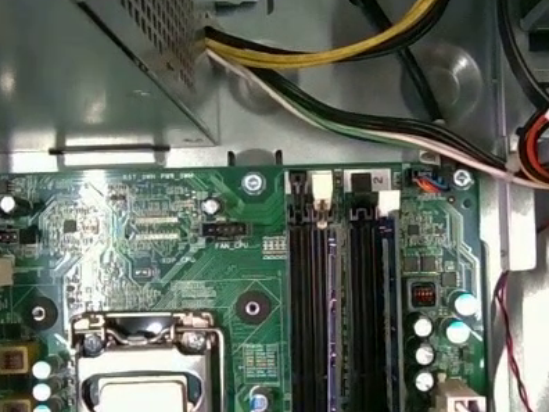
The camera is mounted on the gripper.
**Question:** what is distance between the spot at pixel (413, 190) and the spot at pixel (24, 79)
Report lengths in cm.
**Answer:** 12.7 centimeters

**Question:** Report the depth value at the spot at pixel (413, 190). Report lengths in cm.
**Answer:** 19.2 centimeters

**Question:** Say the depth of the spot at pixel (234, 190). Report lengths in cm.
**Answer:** 19.5 centimeters

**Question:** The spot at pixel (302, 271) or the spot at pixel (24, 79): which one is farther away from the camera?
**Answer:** The spot at pixel (302, 271)

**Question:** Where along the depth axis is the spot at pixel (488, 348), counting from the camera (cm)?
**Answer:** 19.5 centimeters

